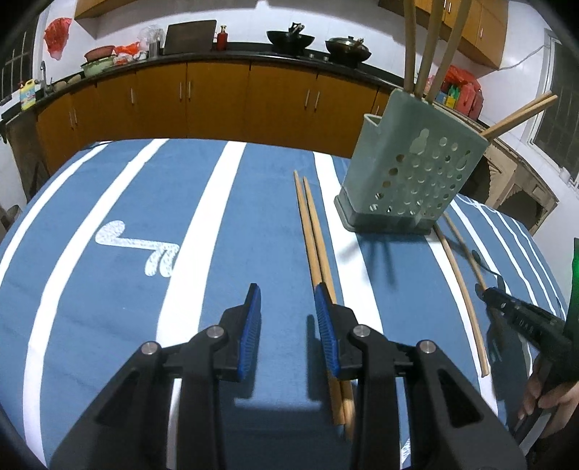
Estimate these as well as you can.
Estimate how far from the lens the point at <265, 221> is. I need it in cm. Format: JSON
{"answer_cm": 20.8}
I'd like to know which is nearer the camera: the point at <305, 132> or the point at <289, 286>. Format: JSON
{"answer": "point at <289, 286>"}
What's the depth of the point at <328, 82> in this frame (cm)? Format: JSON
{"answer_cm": 103.6}
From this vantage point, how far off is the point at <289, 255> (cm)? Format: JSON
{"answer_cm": 18.5}
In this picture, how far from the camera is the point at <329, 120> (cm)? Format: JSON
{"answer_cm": 121.3}
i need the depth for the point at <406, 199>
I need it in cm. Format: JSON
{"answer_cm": 19.7}
